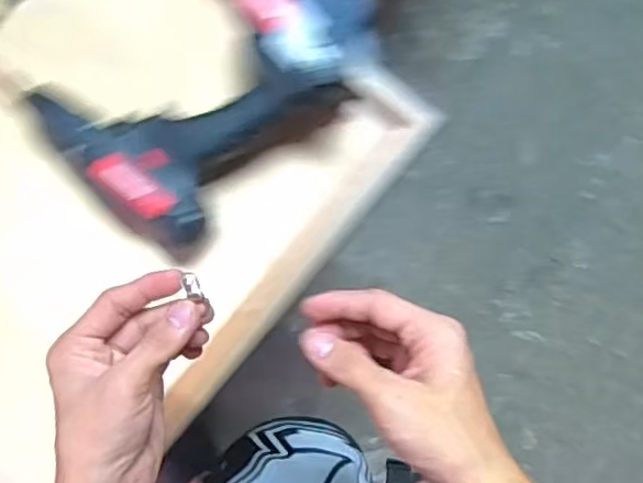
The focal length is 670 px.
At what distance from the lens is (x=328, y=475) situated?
24.67 inches

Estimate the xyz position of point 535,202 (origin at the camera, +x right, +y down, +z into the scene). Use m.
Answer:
(0.415, -0.069, 1.350)

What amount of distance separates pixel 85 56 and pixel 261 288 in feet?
0.833

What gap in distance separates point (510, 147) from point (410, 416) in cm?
111.6

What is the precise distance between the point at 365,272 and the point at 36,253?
865 mm

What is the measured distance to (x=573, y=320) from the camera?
4.374ft

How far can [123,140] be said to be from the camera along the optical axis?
1.719 ft

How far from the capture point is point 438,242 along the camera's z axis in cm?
131.3

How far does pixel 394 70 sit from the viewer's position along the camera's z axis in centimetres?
130.6

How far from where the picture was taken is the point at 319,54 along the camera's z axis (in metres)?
0.485

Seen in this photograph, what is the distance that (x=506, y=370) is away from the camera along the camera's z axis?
1.318 m

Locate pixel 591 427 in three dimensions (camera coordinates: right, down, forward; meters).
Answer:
(0.526, 0.368, 1.308)

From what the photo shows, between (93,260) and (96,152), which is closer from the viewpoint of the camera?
(96,152)

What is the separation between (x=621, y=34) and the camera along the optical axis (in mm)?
1401

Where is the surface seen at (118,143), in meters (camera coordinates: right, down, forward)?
(-0.160, -0.074, 0.522)

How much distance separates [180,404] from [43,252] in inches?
7.75

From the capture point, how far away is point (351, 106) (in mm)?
562

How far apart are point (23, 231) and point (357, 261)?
0.870 m

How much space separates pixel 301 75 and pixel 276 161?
103mm
